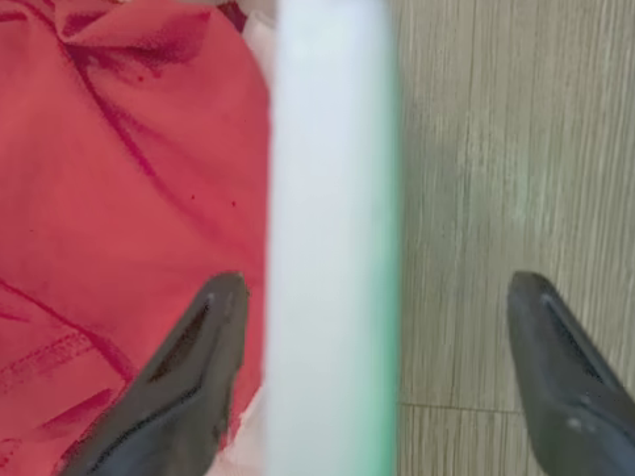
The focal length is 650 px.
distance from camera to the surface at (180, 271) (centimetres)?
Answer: 18.2 centimetres, roughly.
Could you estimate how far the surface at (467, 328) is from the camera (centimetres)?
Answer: 22.5 centimetres or so.
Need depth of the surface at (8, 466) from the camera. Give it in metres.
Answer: The surface at (8, 466) sits about 0.194 metres away.
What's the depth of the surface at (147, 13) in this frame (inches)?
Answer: Depth: 6.9 inches.
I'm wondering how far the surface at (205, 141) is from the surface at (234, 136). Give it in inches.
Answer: It comes to 0.3 inches.
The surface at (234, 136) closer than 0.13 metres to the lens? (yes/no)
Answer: no
